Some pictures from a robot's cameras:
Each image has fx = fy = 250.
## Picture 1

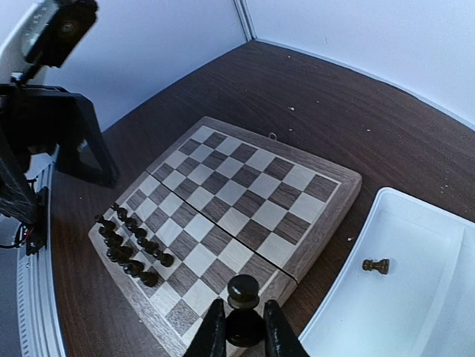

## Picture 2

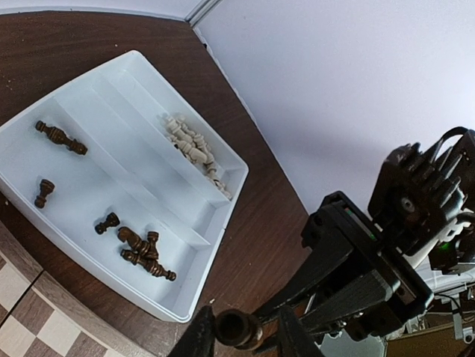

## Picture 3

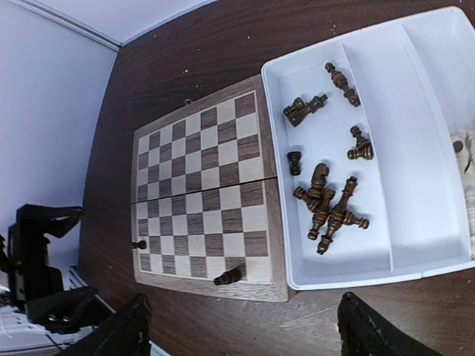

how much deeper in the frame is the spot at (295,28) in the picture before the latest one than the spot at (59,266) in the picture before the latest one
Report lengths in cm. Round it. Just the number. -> 32
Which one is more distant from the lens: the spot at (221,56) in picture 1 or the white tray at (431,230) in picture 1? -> spot at (221,56) in picture 1
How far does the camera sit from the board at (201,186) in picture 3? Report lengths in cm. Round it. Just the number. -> 34
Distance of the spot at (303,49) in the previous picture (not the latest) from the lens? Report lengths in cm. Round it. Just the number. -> 53
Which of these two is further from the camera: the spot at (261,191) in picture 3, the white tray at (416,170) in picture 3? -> spot at (261,191) in picture 3
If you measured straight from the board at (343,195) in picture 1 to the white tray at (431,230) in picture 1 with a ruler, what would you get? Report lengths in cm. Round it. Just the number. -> 11
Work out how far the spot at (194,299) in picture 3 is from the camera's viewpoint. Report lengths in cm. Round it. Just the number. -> 35
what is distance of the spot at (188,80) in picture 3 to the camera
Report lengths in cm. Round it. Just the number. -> 43
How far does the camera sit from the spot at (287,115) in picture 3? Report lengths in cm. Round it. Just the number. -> 30
